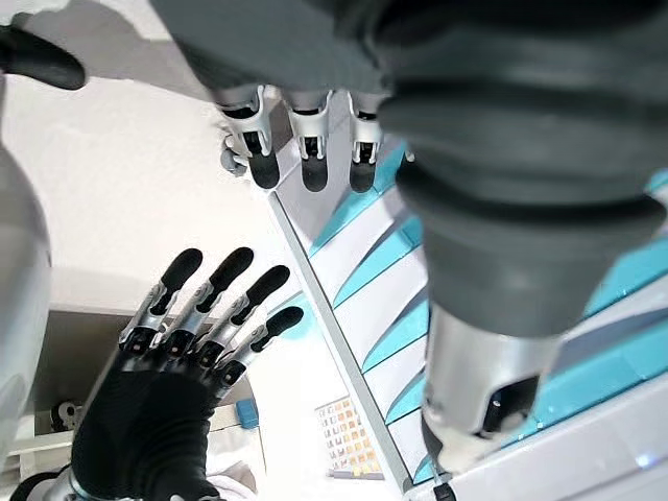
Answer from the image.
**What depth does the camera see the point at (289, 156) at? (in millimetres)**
736 mm

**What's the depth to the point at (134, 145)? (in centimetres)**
79.8 cm

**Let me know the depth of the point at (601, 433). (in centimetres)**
32.6 cm

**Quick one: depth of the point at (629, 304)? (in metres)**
0.336 m

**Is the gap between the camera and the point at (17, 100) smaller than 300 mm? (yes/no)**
No

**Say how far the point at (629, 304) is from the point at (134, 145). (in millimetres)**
973 mm

